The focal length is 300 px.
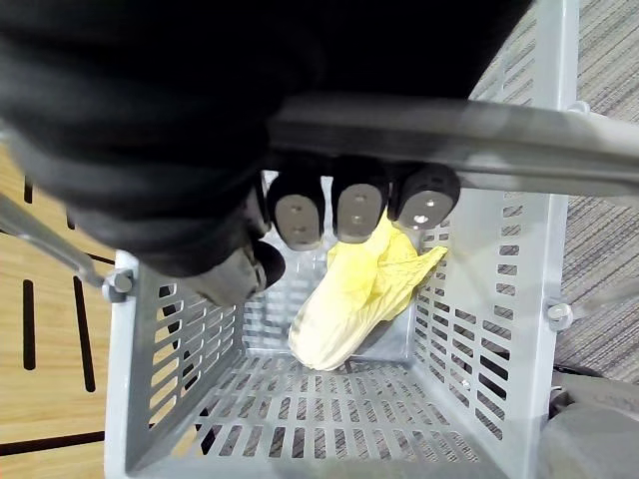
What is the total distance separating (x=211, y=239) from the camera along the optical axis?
6.8cm

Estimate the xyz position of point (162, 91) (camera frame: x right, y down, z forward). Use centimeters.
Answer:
(-2.1, -2.3, 4.3)

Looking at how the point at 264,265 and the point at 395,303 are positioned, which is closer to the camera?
the point at 264,265

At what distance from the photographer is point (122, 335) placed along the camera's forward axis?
17.4 centimetres

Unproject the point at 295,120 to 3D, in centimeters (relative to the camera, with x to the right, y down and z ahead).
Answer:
(-0.4, -2.9, 6.6)

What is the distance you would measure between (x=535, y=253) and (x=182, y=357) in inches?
9.68

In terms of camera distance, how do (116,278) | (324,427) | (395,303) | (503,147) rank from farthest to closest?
1. (395,303)
2. (324,427)
3. (116,278)
4. (503,147)

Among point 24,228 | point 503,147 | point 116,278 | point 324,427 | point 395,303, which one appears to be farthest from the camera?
point 395,303

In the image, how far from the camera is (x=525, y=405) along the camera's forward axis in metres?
0.166

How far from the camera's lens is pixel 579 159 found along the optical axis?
0.240 ft

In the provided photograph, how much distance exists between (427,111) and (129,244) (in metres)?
0.071

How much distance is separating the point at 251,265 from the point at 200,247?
29mm

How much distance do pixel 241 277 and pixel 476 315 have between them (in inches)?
8.22

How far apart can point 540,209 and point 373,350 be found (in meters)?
0.235

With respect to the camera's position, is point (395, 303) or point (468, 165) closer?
point (468, 165)

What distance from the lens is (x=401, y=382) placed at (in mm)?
300

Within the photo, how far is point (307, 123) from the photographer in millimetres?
67

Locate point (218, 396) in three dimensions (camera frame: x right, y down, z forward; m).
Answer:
(-0.080, 0.125, 0.259)

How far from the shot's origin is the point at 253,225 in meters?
0.082

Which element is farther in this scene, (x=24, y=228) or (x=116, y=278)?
(x=116, y=278)

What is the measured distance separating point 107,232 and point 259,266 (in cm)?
4.9

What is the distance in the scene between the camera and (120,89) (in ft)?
0.135

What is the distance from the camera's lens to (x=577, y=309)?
0.212 metres
